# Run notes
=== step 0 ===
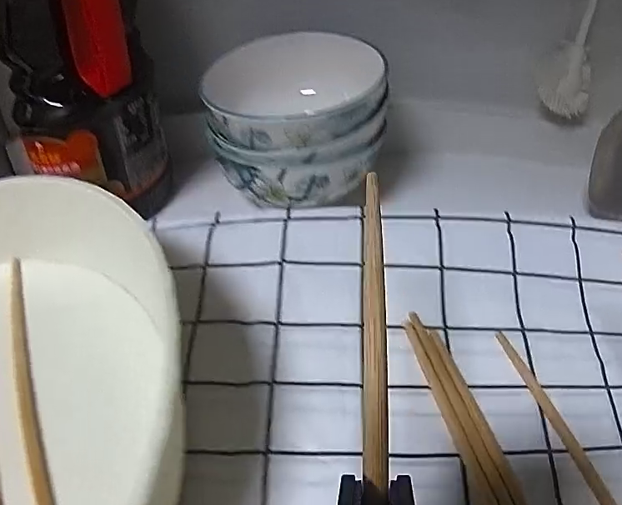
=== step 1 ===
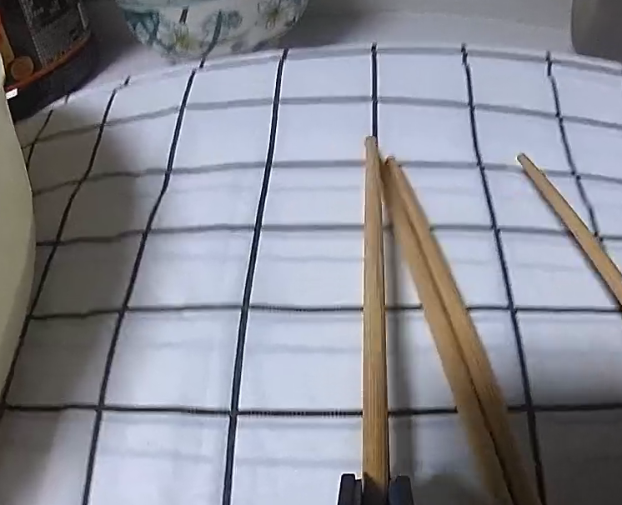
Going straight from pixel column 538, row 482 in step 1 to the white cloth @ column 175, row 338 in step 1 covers 129 millimetres.
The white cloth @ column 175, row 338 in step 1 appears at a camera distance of 173 millimetres.
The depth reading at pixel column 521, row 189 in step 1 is 211 millimetres.
